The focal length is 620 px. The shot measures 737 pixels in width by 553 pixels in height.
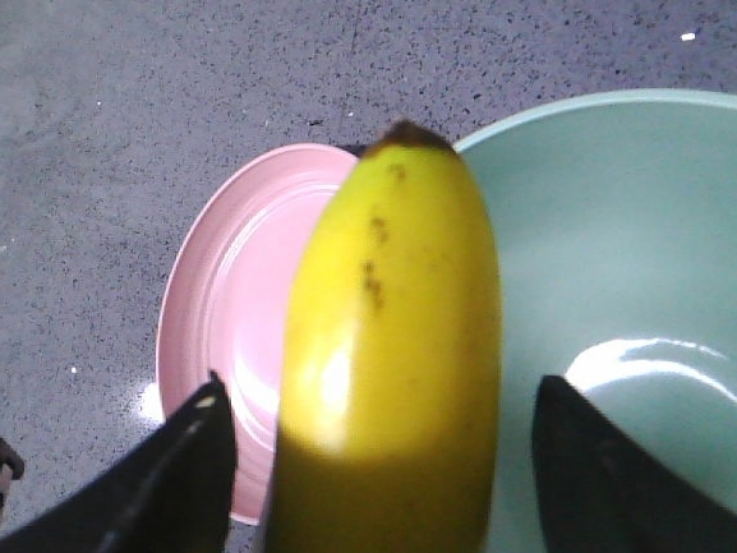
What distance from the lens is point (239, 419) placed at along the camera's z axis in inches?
14.49

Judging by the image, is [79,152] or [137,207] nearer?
[137,207]

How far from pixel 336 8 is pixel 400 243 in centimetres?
35.2

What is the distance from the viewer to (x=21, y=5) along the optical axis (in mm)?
803

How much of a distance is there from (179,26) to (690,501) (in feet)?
1.793

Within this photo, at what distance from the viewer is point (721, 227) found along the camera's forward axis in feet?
0.598

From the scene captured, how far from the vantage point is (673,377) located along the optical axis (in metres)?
0.220

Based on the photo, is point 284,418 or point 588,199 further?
point 588,199

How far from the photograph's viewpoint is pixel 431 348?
8.9cm

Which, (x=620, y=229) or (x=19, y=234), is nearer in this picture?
(x=620, y=229)

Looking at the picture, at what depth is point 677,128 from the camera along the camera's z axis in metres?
0.155

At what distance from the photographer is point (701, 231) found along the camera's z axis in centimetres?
18.8

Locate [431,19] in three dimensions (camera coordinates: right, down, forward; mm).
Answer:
(35, -142, 343)

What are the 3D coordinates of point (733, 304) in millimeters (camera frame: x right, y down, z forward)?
(116, 9, 200)

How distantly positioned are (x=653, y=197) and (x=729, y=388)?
0.074 m

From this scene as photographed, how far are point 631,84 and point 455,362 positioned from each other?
218 mm

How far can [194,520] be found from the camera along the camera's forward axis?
94 mm

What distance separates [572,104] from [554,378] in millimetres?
87

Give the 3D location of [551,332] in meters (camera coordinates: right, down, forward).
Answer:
(0.070, 0.021, 0.239)

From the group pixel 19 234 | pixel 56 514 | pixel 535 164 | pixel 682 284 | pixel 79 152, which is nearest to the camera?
pixel 56 514

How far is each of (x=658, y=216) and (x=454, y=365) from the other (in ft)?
0.427

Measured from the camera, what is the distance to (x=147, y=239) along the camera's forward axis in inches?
19.06

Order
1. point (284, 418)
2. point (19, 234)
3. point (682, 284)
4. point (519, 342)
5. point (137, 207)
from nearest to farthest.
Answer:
point (284, 418) → point (682, 284) → point (519, 342) → point (137, 207) → point (19, 234)
